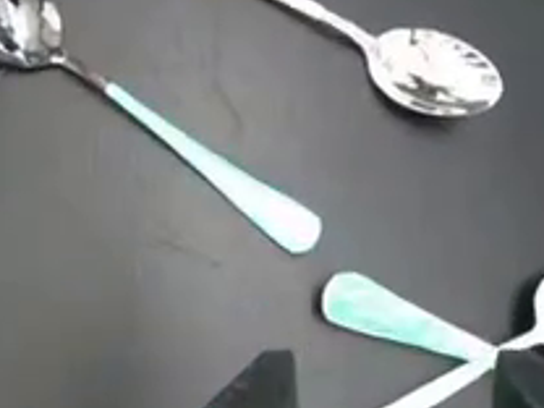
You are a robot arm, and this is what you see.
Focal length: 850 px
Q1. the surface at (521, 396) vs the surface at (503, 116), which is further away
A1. The surface at (503, 116).

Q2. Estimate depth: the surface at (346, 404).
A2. 12.6in.

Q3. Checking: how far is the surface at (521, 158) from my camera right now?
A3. 13.9in.

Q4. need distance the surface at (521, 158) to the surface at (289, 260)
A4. 4.3in.

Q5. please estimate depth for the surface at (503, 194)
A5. 13.7in.

